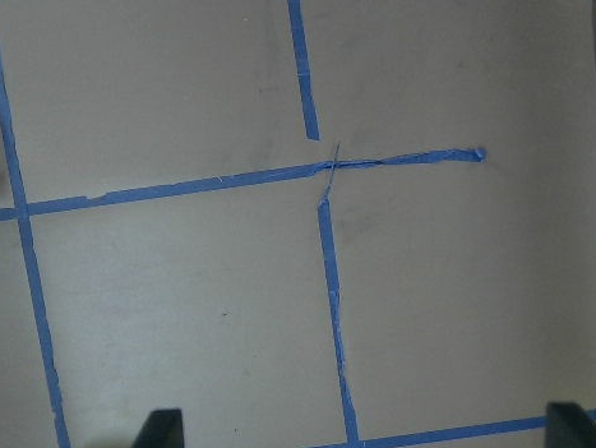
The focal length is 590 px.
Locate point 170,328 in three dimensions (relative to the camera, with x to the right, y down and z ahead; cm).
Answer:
(-10.6, 8.7, 50.0)

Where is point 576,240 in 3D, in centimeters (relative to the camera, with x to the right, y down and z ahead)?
(22.9, 1.4, 48.1)

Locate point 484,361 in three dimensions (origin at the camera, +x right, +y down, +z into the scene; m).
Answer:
(0.156, 0.116, 0.496)

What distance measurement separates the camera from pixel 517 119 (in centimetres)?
47.0

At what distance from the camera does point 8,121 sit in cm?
48.3

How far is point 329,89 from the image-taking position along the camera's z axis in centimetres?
47.2

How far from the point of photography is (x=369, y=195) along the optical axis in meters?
0.481

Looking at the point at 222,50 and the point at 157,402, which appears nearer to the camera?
the point at 222,50

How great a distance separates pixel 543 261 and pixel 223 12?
0.328 meters

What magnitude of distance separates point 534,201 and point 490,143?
0.059 meters

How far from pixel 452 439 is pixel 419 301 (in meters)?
0.123

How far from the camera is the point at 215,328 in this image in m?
0.499

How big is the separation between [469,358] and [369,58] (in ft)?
0.856

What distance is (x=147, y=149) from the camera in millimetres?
482

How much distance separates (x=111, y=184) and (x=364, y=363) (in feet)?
0.838

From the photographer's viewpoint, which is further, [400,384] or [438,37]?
[400,384]

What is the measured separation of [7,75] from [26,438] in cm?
30.4

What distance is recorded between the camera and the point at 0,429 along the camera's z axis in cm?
51.5

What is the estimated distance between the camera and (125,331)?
502 millimetres

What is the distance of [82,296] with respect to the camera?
49.9 cm
